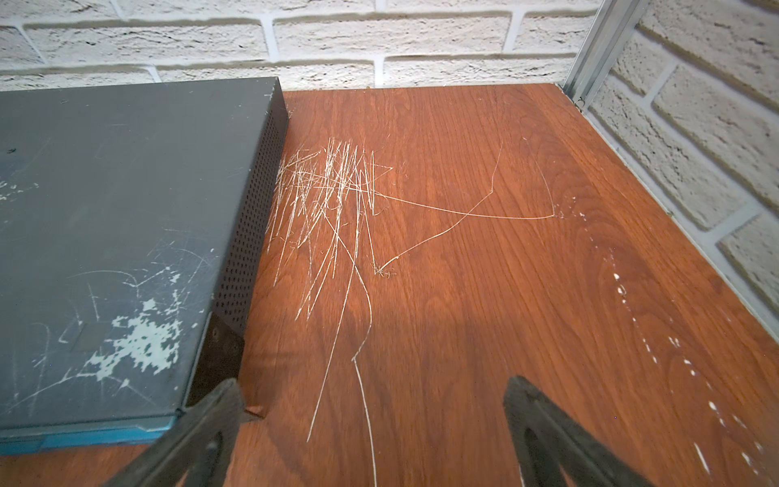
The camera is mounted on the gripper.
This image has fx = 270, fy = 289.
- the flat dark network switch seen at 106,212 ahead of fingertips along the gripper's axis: 0.112 m.
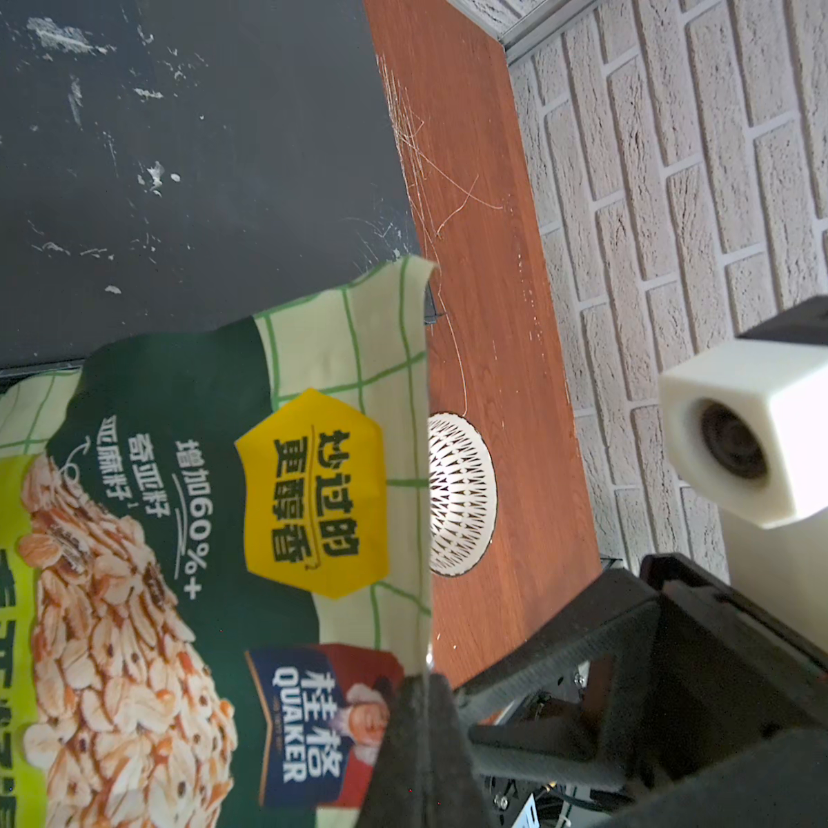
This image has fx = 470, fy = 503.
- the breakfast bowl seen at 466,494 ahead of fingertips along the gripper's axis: 0.261 m.
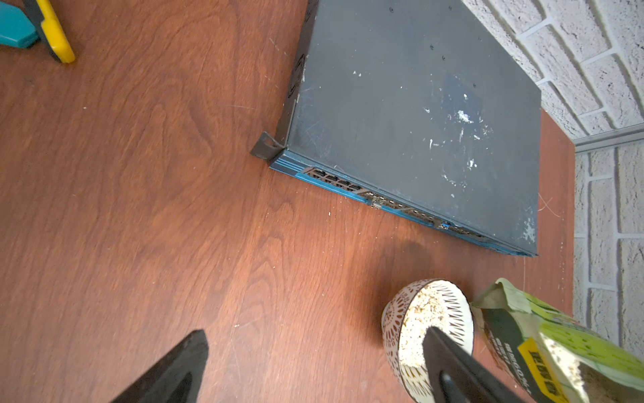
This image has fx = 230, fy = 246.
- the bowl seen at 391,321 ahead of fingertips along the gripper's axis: 0.088 m.
